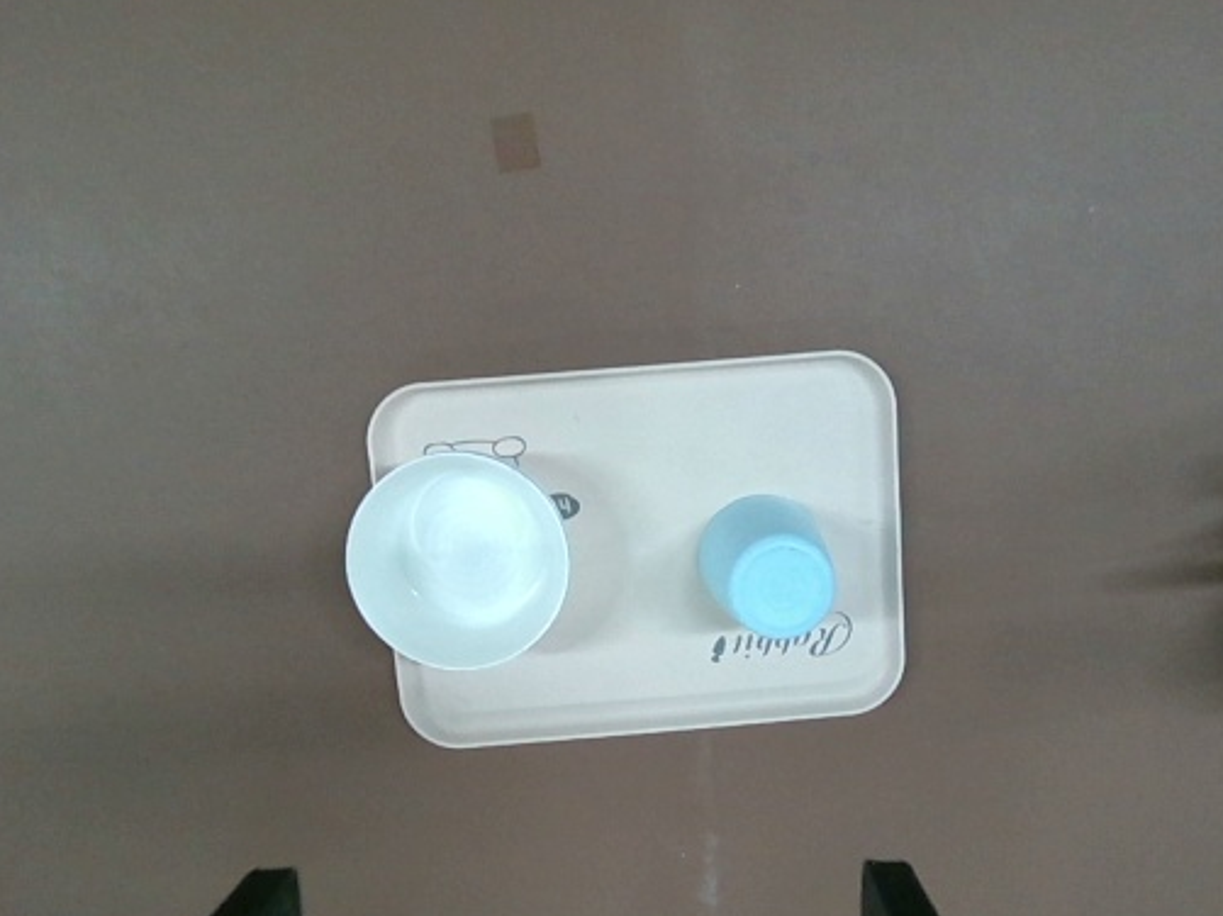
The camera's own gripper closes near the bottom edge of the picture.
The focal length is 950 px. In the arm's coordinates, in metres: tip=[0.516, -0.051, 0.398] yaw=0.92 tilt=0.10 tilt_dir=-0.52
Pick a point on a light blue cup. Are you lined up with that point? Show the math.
Light blue cup: at (766, 563)
Spot straight below the gripper: (619, 504)
Gap right in the image ≈ 0.074 m
Gap up in the image ≈ -0.016 m
Image right, in the arm's axes = (cos(yaw), sin(yaw)) = (cos(0.92), sin(0.92)) = (0.606, 0.796)
Image up, in the arm's axes = (-sin(yaw), cos(yaw)) = (-0.796, 0.606)
Move = gap right * image right + gap up * image up = 0.074 * (0.606, 0.796) + (-0.016) * (-0.796, 0.606) = (0.058, 0.049) m
Goal = tip + move = (0.516, -0.051) + (0.058, 0.049) = (0.574, -0.002) m
Length of the move = sqrt(0.058^2 + 0.049^2) = 0.076 m
Lined up (within 0.02 m)? 0.076 >= 0.02, so no
